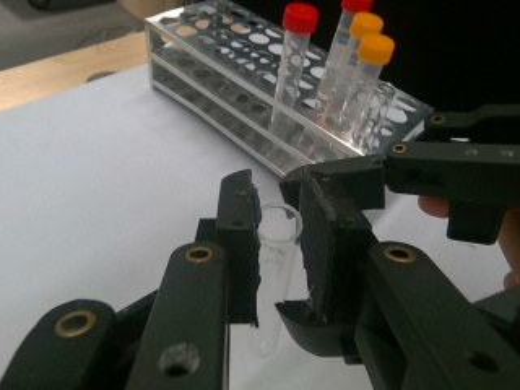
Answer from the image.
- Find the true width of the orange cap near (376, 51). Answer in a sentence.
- It's about 0.8 in across.
